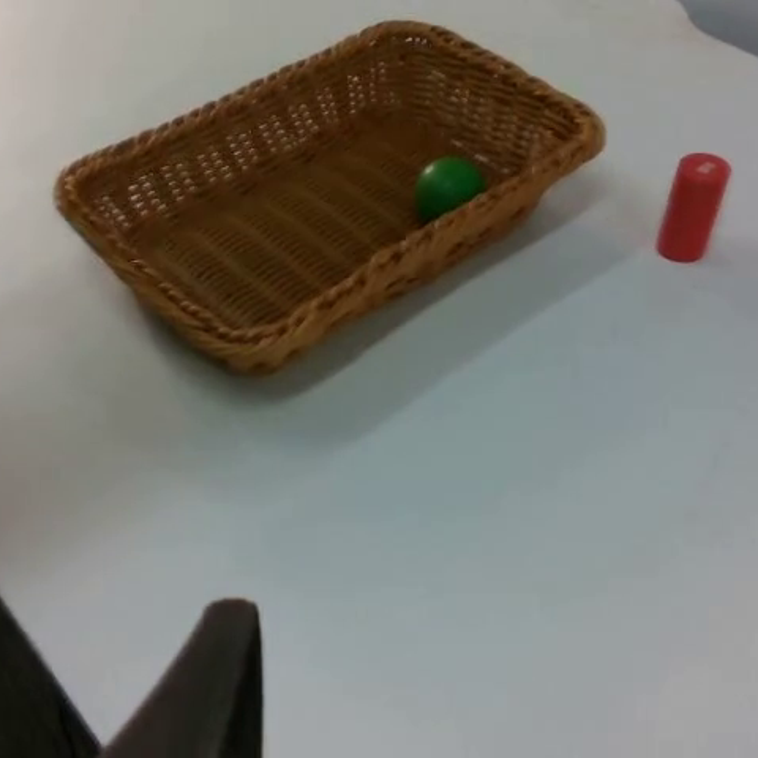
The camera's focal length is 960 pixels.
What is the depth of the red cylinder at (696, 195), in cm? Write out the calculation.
True size ≈ 6.5 cm
Edges: (677, 261), (709, 154)
Size in the image = √((709 - 677)² + (261 - 154)²) = 112 px
Depth = focal length · true size / size in the image = 960 · 6.5 / 112 = 55.7 cm
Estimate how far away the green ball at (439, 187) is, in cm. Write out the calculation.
True size ≈ 3.9 cm
Edges: (416, 199), (475, 169)
Size in the image = √((475 - 416)² + (199 - 169)²) = 66 px
Depth = focal length · true size / size in the image = 960 · 3.9 / 66 = 56.7 cm
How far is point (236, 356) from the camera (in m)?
0.480
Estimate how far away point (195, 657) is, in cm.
9.8
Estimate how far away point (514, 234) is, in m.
0.612
